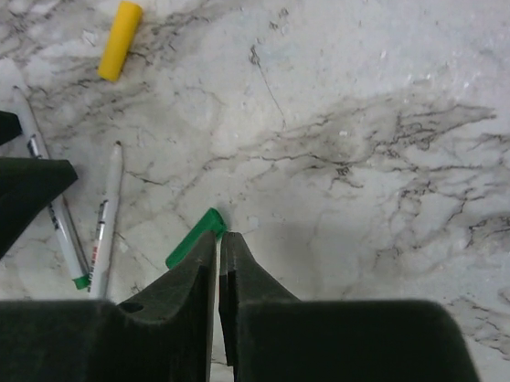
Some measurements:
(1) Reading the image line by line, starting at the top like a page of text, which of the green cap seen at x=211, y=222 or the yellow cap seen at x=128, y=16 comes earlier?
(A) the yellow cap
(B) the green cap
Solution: A
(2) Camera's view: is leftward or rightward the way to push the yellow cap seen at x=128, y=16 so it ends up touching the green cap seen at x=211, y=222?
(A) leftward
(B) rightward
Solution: B
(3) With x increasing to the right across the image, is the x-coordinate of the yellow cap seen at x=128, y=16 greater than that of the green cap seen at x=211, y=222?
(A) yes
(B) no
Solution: B
